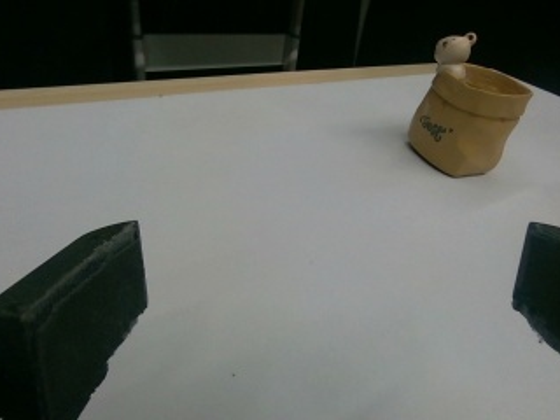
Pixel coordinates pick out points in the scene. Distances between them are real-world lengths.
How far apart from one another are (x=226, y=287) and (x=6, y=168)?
18.1 centimetres

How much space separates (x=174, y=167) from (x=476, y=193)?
0.247m

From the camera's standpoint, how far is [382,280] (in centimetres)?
22.1

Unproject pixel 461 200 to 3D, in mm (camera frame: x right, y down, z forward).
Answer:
(147, -8, 302)

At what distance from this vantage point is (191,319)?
0.612 ft

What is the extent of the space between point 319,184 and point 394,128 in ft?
0.495

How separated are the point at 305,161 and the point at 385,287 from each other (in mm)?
138

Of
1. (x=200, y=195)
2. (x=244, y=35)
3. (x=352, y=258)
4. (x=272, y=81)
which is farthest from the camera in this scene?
(x=244, y=35)

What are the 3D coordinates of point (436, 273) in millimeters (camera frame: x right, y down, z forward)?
(97, 40, 231)

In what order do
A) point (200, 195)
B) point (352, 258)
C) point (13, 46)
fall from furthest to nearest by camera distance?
point (13, 46)
point (200, 195)
point (352, 258)

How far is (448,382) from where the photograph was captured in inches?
6.88

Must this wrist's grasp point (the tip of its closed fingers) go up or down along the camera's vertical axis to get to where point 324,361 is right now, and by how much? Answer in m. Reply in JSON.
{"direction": "down", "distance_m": 0.064}

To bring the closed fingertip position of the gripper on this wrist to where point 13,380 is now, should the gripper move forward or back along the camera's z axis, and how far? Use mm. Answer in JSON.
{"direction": "back", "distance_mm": 57}

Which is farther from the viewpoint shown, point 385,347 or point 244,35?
point 244,35

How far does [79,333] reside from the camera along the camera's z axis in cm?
6.5

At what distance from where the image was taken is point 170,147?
308mm

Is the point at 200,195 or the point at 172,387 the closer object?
the point at 172,387

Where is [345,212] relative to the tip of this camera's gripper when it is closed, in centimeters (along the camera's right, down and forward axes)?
(3.3, -0.6, 15.7)

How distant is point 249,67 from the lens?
185.1 cm

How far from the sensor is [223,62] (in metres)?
1.758

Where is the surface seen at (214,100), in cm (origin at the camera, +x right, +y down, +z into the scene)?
(-6.6, -11.2, 39.0)

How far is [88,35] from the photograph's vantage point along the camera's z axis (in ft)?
4.187

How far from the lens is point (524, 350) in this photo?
0.194 metres

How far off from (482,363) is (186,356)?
144 millimetres

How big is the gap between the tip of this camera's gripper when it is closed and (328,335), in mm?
93

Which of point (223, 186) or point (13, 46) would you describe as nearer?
point (223, 186)

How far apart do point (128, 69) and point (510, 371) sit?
5.436 ft
